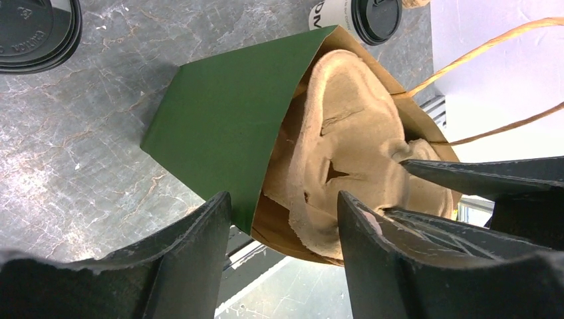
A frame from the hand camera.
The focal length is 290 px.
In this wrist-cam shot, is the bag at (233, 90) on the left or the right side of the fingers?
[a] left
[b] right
a
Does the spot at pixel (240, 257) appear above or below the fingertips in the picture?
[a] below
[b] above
a
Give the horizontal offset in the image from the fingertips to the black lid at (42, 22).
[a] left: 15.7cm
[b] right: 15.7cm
a
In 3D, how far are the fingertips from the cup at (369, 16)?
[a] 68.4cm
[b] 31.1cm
b
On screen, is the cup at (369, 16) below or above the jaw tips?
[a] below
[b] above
b
